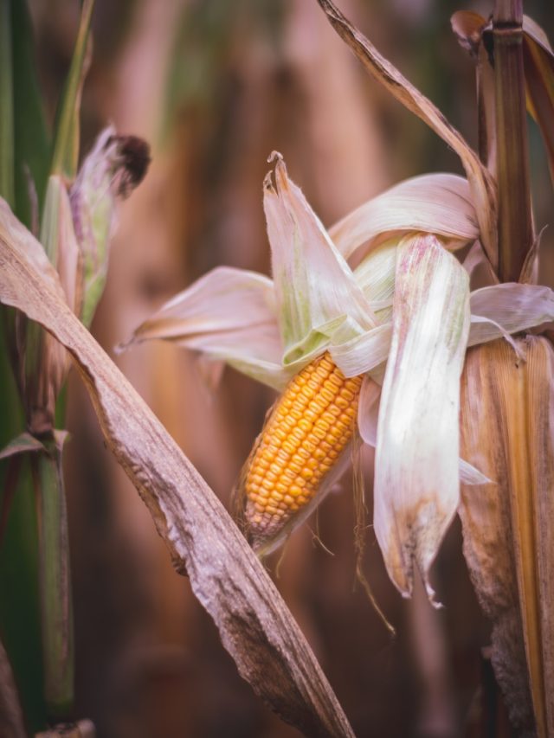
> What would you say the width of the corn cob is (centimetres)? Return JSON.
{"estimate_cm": 4.2}
